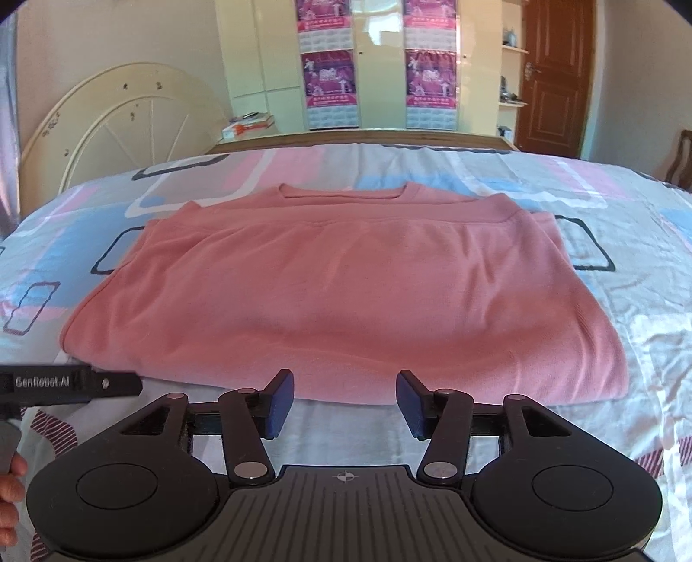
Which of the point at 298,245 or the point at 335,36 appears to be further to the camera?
the point at 335,36

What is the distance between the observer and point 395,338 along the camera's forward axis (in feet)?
0.753

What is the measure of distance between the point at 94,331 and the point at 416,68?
250.5cm

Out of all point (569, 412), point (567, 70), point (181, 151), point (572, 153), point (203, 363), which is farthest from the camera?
point (572, 153)

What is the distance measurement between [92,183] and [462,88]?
2.430 meters

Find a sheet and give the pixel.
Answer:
(627,242)

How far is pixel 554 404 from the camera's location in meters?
0.174

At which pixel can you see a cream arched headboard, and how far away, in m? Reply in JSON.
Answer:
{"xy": [126, 117], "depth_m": 1.058}

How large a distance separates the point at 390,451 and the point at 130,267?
341mm

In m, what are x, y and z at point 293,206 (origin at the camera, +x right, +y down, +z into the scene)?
(-0.064, -0.110, 0.376)

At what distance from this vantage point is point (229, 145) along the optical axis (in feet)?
6.263

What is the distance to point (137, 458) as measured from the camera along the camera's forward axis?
52 mm

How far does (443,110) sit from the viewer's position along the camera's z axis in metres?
2.099

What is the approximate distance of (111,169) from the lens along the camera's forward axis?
1045mm

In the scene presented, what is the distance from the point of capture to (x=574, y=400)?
17.2 centimetres

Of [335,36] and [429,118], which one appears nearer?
[335,36]

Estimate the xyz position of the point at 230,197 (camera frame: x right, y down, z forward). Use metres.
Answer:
(-0.169, -0.148, 0.436)

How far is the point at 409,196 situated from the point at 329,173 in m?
0.144

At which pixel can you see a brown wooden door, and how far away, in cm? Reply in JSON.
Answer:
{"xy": [554, 74], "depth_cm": 199.4}

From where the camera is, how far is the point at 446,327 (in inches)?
9.12
